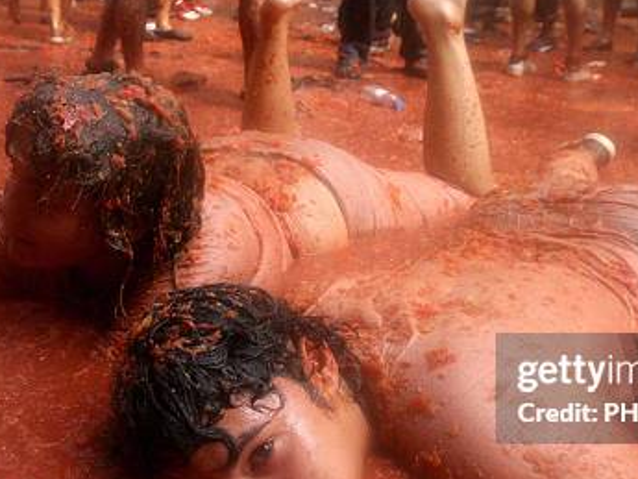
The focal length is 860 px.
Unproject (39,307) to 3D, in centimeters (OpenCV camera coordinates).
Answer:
(-75, 19, 240)

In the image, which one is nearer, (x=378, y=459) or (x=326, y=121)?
(x=378, y=459)

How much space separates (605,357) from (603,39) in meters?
5.84

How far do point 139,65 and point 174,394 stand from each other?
3418mm

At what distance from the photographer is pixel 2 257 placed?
2235mm

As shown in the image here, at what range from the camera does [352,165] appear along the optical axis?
8.38 feet

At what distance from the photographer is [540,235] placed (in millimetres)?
2115

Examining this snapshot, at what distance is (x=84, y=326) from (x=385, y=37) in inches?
182

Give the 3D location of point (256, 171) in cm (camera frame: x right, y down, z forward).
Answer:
(-17, -19, 245)

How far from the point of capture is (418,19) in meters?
3.06

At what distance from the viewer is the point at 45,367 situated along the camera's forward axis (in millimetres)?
2181

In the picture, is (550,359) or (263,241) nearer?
(550,359)

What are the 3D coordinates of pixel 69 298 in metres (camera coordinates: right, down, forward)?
(-0.66, 0.16, 2.35)

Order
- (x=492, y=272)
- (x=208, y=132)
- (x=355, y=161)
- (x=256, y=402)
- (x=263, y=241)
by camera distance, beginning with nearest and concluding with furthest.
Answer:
(x=256, y=402) → (x=492, y=272) → (x=263, y=241) → (x=355, y=161) → (x=208, y=132)

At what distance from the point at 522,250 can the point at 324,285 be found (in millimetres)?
493

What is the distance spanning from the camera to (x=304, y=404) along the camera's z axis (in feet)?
5.25

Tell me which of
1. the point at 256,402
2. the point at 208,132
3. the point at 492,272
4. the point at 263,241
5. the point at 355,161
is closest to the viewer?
the point at 256,402

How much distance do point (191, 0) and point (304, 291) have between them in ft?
24.6

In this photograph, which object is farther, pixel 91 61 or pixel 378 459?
pixel 91 61

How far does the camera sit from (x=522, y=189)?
239 cm

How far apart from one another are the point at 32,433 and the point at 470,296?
3.26 ft

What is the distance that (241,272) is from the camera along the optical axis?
2.12m

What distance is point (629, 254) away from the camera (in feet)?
6.62
